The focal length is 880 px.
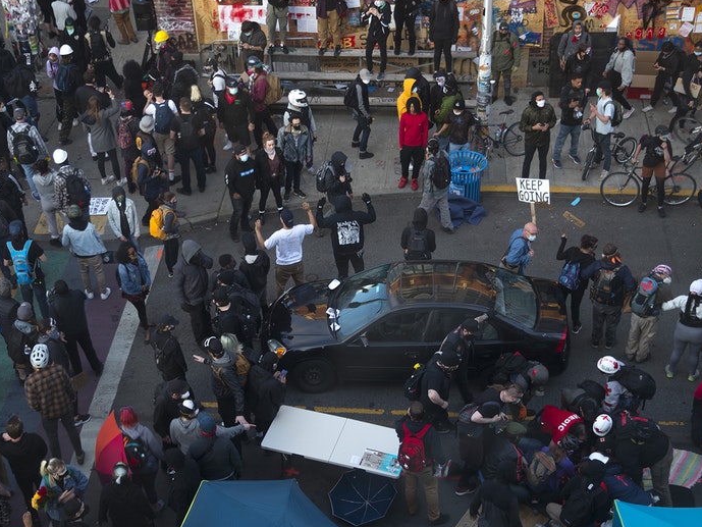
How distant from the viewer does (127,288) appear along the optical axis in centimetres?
1204

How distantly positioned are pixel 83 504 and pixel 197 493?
105 centimetres

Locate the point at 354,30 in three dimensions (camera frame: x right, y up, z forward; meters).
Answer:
(0.07, 5.05, 19.19)

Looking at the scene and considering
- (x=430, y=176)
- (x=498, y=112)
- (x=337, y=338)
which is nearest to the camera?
(x=337, y=338)

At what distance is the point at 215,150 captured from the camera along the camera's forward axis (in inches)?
675

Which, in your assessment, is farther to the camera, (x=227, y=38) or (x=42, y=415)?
(x=227, y=38)

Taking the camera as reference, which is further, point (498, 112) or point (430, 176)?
point (498, 112)

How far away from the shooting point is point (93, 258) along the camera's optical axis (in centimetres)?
1309

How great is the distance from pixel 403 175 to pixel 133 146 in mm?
4704

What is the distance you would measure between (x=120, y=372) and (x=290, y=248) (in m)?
2.90

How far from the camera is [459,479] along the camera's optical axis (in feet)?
33.8

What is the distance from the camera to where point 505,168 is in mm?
16417

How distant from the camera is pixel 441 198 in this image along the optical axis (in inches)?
569

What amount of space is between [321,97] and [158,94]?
14.1 ft

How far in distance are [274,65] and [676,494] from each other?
41.7 feet

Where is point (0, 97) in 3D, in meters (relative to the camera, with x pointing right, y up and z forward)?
(-6.82, 3.23, 17.38)

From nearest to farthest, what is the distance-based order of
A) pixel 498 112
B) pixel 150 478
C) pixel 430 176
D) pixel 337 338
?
pixel 150 478 < pixel 337 338 < pixel 430 176 < pixel 498 112

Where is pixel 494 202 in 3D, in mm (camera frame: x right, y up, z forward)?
(2544, 1082, 15621)

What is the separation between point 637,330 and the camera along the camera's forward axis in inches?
458

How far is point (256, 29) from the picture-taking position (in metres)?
17.4

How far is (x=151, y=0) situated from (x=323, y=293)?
37.7ft

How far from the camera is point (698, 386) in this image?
10690mm

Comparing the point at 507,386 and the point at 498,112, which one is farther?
the point at 498,112
